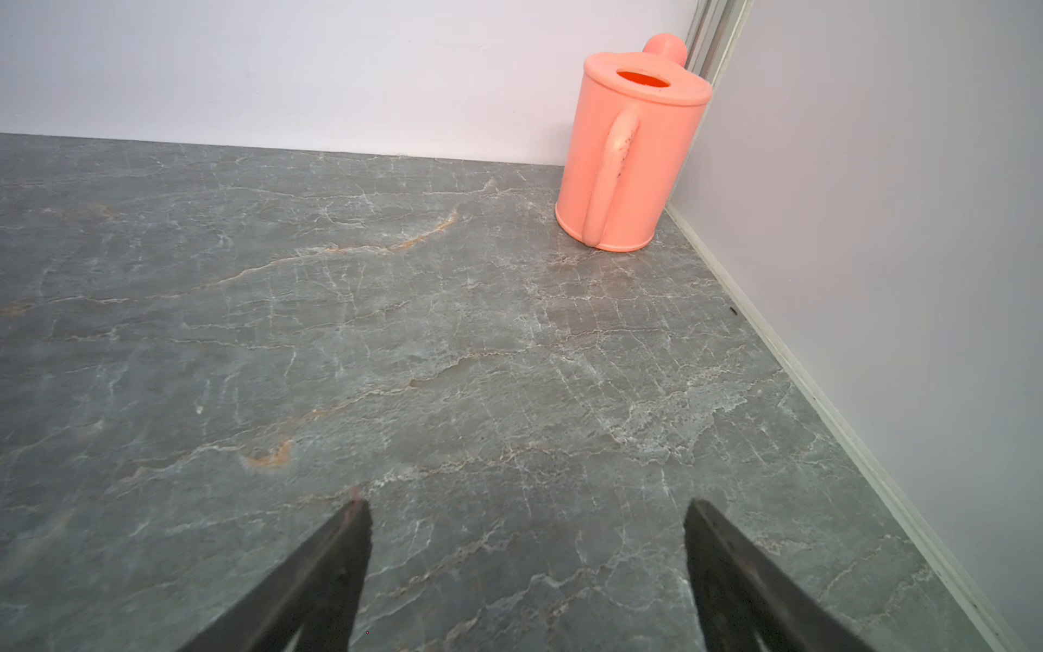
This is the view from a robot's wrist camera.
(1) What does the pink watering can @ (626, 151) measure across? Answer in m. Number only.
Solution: 0.087
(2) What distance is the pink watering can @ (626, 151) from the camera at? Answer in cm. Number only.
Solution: 25.0
